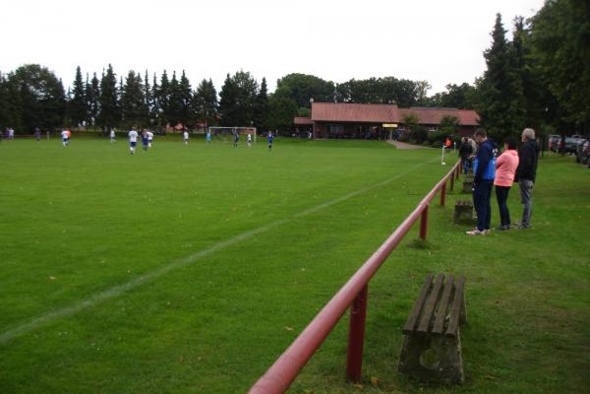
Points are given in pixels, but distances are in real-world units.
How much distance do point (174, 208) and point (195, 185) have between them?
5.10 metres

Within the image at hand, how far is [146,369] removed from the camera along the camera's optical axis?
170 inches

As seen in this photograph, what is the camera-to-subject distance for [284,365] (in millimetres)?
1991

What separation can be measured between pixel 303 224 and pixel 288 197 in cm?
413

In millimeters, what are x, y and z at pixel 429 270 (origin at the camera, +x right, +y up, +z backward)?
(1931, -1054, -7680)

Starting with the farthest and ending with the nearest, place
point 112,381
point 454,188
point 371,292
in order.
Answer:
point 454,188 > point 371,292 > point 112,381

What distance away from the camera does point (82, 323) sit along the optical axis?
522 centimetres

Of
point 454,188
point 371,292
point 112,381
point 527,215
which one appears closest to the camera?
point 112,381

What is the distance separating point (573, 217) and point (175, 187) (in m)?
11.3

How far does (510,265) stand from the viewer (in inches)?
321

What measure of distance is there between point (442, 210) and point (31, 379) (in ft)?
38.6

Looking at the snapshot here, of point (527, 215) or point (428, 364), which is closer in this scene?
point (428, 364)

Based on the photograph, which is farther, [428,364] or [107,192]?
[107,192]

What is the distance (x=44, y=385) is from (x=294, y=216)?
825 cm

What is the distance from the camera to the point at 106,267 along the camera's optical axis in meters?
7.23

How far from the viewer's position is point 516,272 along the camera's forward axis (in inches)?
306

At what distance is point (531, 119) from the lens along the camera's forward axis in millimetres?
52219

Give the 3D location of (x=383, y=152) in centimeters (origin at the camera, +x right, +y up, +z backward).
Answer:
(905, 455, -5431)

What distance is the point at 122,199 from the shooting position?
45.7 feet

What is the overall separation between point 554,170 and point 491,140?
69.5 ft

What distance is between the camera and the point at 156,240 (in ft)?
29.5

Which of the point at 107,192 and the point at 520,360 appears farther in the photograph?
the point at 107,192

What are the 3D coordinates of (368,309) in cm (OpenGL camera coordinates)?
(81, -124, -589)
